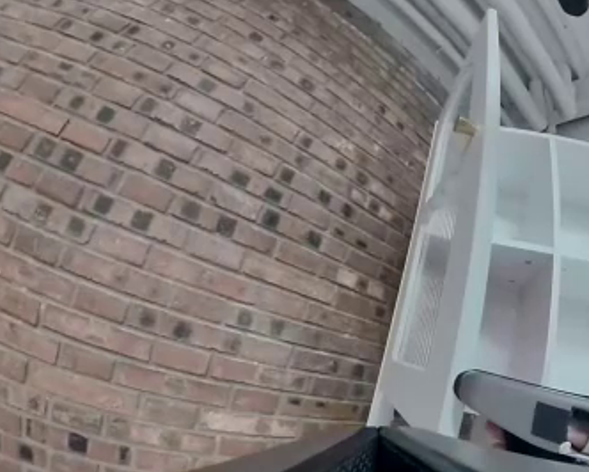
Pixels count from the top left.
[request] Estimate the camera's range to the point at (343, 354).
[1] 0.959m
[2] 0.652m
[reply] [2] 0.652m
[request] Estimate the camera's range to the point at (469, 455).
[1] 0.054m
[2] 0.092m
[reply] [1] 0.054m
[request] Estimate the camera's range to the point at (165, 118).
[1] 0.618m
[2] 1.151m
[3] 0.332m
[reply] [1] 0.618m
[request] Estimate the camera's range to the point at (178, 462).
[1] 0.226m
[2] 0.462m
[3] 0.323m
[reply] [2] 0.462m
[request] Estimate the camera's range to the point at (275, 188).
[1] 1.106m
[2] 0.420m
[3] 0.681m
[4] 0.259m
[reply] [3] 0.681m
